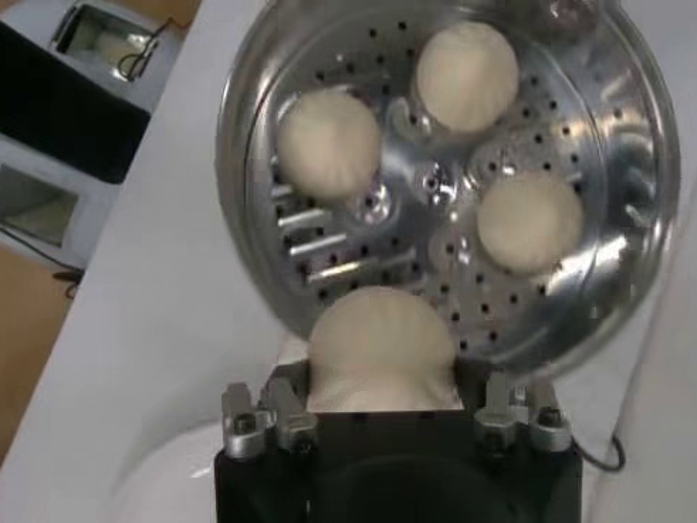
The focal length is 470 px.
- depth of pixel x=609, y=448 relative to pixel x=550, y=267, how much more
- around 16.1 centimetres
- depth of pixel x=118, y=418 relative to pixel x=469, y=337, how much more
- around 13.6 centimetres
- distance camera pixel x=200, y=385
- around 49.0 centimetres
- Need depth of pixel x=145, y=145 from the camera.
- around 50.3 centimetres
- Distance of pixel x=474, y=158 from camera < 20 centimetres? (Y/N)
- N
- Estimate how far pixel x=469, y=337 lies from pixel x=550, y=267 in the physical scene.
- around 7.9 centimetres
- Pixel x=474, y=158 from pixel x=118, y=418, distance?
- around 42.9 centimetres
